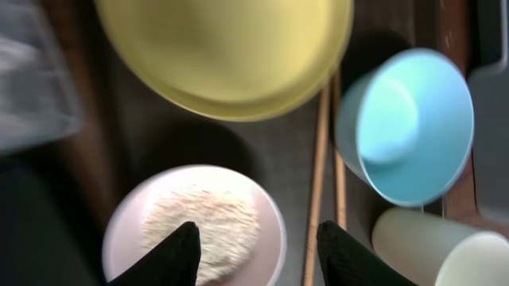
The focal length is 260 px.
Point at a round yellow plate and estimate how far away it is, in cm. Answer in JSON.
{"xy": [237, 58], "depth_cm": 21.2}
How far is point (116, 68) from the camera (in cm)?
19.6
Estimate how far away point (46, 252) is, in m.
0.200
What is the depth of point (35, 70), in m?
0.182
